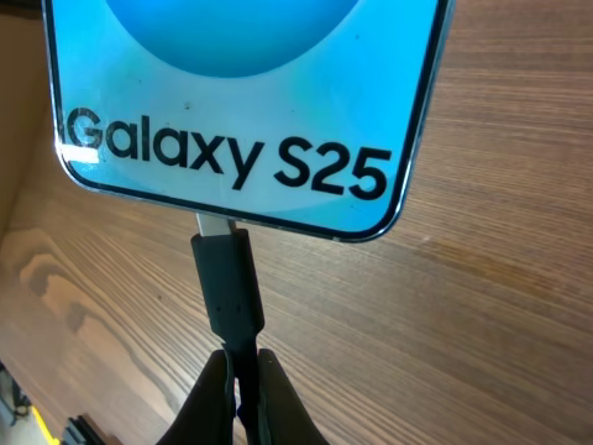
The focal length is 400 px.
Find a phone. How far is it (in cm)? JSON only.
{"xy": [242, 100], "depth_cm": 6.7}
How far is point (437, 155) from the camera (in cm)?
32.4
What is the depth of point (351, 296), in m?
0.345
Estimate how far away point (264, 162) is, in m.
0.069
